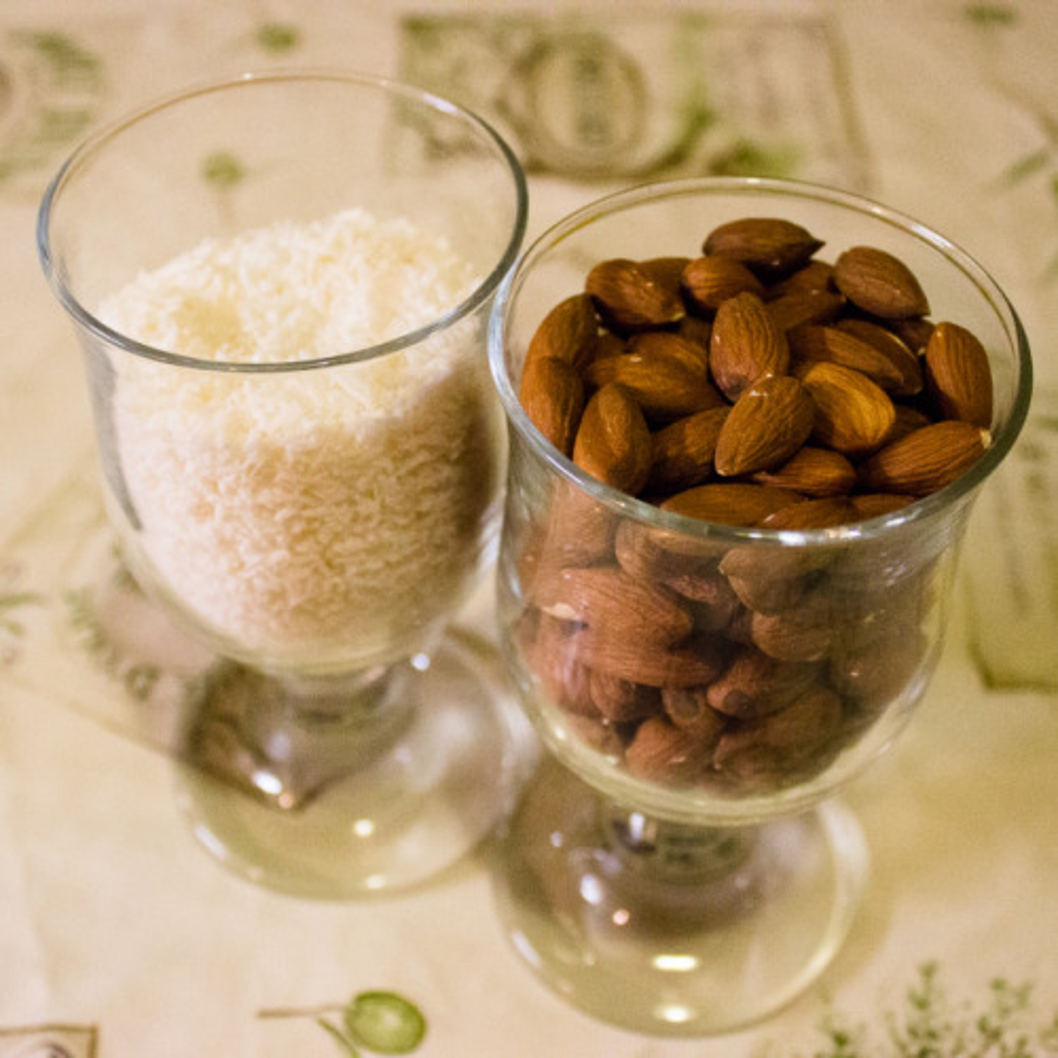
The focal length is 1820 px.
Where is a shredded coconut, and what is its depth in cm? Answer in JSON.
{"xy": [312, 443], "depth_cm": 28.4}
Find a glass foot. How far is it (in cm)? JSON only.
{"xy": [673, 908], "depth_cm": 34.0}
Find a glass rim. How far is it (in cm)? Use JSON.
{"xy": [760, 532], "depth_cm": 25.1}
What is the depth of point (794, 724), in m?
0.277
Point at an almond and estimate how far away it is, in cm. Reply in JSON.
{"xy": [614, 604], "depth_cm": 26.8}
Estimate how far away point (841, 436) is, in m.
0.270
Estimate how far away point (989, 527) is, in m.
0.392
